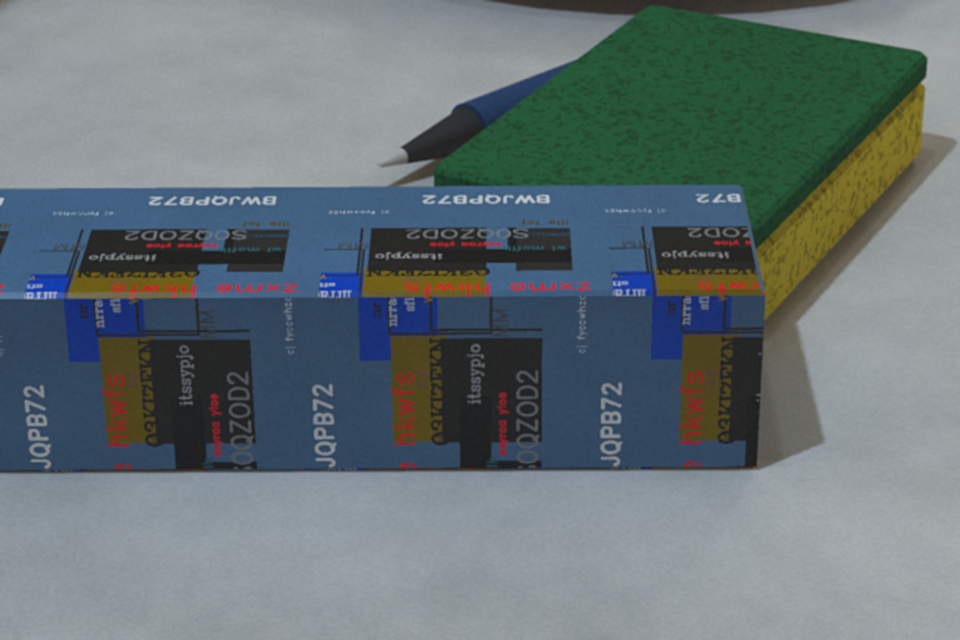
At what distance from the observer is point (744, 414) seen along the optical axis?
1.454 feet

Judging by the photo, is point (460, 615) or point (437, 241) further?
point (437, 241)

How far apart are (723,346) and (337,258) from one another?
0.069 meters

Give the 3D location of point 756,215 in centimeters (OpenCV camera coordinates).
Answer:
(5.3, -2.0, 48.4)

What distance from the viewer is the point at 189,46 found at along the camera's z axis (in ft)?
2.080

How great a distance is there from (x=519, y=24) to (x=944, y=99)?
11.3 cm

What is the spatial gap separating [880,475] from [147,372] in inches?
5.12

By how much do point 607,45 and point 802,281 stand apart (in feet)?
0.266

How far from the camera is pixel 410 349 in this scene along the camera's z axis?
0.437m

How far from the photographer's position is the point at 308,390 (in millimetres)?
441

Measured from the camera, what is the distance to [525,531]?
1.414ft

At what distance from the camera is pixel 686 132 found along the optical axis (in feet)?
1.704

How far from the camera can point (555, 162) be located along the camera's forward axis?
0.506m

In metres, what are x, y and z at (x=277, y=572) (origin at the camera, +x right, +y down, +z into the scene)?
(-0.034, 0.042, 0.420)

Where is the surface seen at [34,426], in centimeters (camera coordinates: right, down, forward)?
(-7.8, 1.9, 44.5)

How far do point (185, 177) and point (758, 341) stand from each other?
174mm

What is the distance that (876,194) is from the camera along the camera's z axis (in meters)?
0.544

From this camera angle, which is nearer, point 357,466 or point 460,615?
point 460,615

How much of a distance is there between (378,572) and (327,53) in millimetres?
236

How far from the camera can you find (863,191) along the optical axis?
1.756 ft
